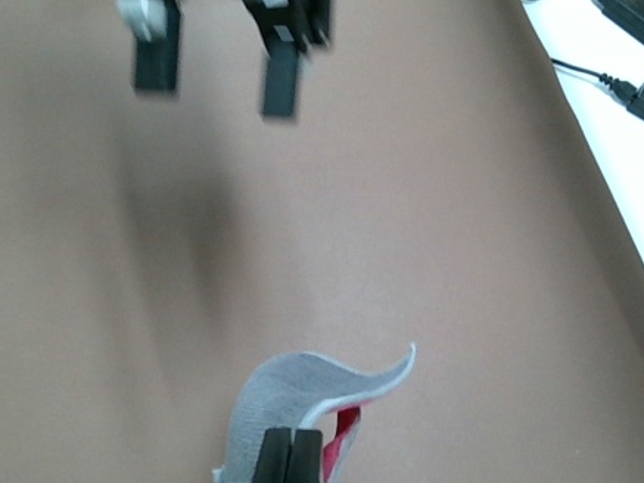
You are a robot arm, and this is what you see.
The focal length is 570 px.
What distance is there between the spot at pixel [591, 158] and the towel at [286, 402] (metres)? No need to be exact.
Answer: That's roughly 0.63 m.
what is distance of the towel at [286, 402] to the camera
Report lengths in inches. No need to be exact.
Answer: The camera is 9 in from the towel at [286, 402].
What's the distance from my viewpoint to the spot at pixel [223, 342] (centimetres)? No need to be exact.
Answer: 58 cm from the camera.
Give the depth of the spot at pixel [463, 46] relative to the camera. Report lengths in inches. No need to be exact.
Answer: It's roughly 30 in from the lens.
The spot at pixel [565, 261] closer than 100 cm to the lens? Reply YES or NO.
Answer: YES.
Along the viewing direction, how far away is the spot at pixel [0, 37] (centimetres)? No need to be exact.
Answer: 70 cm from the camera.
